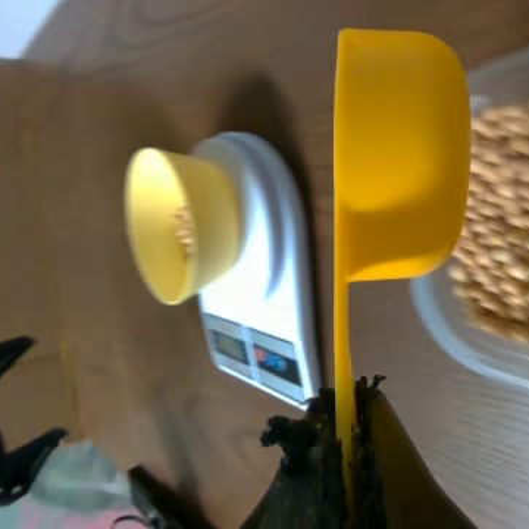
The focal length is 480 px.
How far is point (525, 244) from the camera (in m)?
0.181
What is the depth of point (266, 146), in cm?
36.0
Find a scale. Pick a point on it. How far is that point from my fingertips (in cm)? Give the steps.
Where the fingertips would meet: at (334, 437), depth ≈ 9.5 cm
Scale: at (256, 301), depth ≈ 37.6 cm
Forward = object depth - fingertip depth = 37.6 - 9.5 = 28.1 cm
Right of the fingertips ≈ -6.2 cm
Down from the fingertips ≈ -0.3 cm
Straight-line distance = √(forward² + right² + down²) = √(28.1² + (-6.2)² + (-0.3)²) = 28.8 cm
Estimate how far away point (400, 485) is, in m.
0.061
